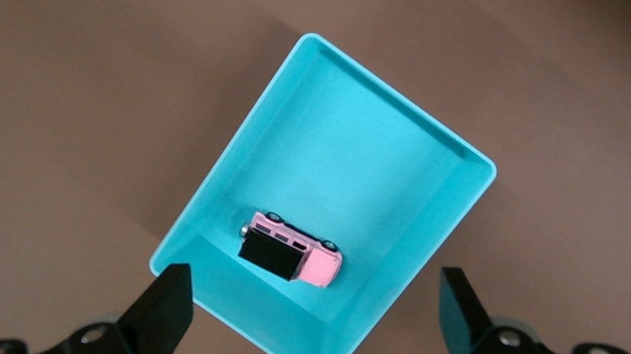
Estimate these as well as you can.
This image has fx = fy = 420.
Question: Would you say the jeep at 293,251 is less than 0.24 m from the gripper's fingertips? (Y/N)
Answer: N

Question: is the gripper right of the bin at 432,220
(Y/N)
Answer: N

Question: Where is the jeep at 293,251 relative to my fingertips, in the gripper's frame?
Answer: 5.0 cm left, 13.4 cm down and 32.8 cm forward

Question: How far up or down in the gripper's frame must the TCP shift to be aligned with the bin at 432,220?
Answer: 9.0 cm down

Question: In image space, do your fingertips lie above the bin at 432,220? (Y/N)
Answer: N

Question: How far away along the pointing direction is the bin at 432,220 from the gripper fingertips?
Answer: around 31.3 cm

